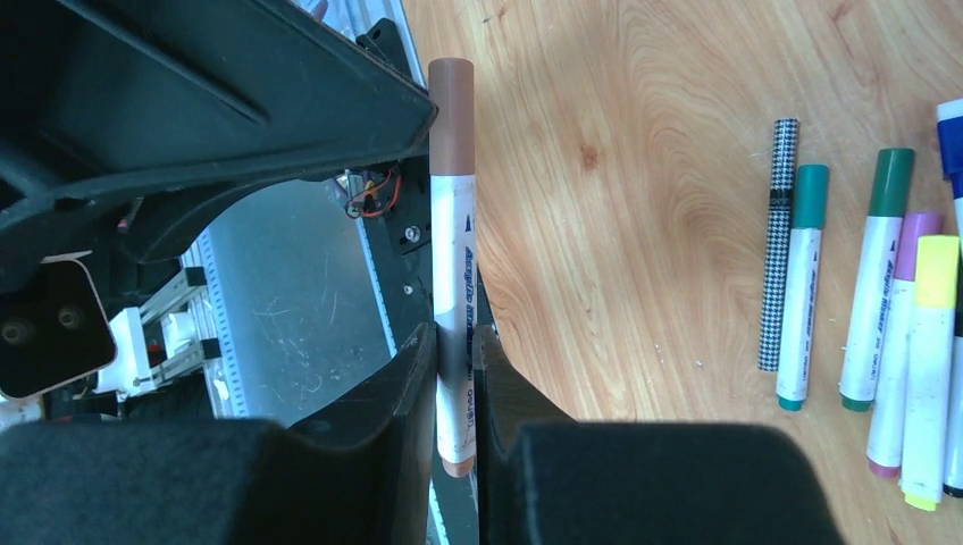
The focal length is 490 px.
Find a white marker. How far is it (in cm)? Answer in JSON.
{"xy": [454, 273], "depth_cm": 13.7}
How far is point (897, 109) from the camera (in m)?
0.219
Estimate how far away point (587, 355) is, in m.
0.329
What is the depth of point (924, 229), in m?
0.208
